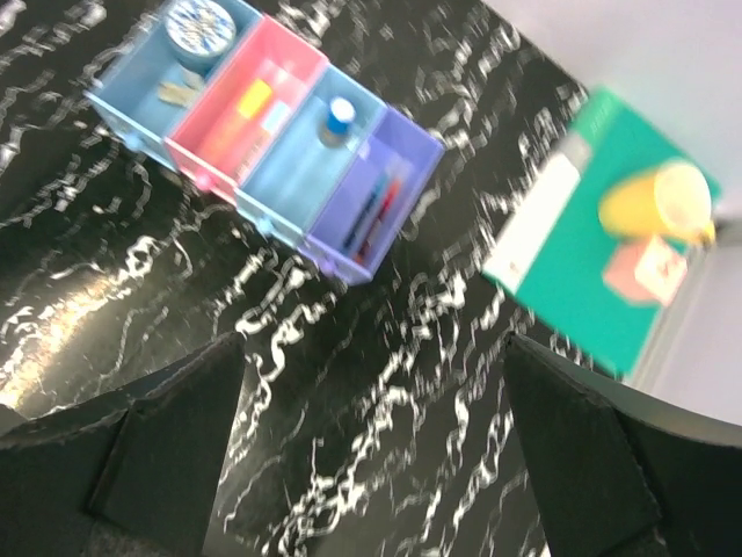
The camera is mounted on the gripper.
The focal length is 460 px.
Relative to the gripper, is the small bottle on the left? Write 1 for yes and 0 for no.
1
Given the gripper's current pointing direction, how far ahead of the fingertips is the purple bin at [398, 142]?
36.9 cm
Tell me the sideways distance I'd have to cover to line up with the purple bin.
right: 2.9 cm
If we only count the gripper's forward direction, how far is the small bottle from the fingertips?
34.6 cm
